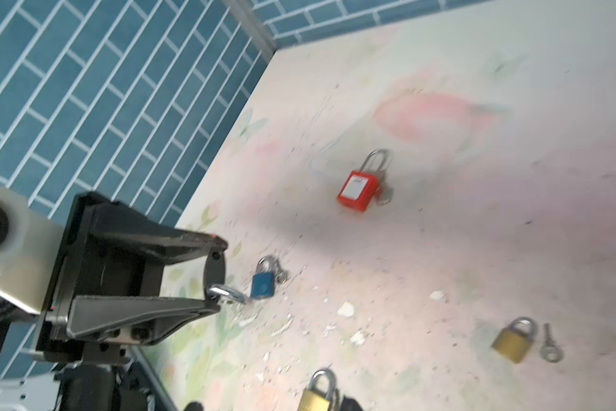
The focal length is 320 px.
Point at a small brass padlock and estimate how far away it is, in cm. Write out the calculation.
Pixel: (514, 339)
Edge pixels: (504, 356), (529, 318)
Apparent span = √((529 - 504)² + (356 - 318)²) = 45 px
Real span ≈ 3.9 cm
Distance = focal length · real span / apparent span = 320 · 3.9 / 45 = 27.7 cm
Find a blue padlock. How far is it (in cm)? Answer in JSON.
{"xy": [269, 272], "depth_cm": 47.5}
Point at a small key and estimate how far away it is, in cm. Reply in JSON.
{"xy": [552, 353], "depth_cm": 25.9}
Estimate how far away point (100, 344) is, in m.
0.21
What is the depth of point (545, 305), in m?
0.28
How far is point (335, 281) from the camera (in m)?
0.41
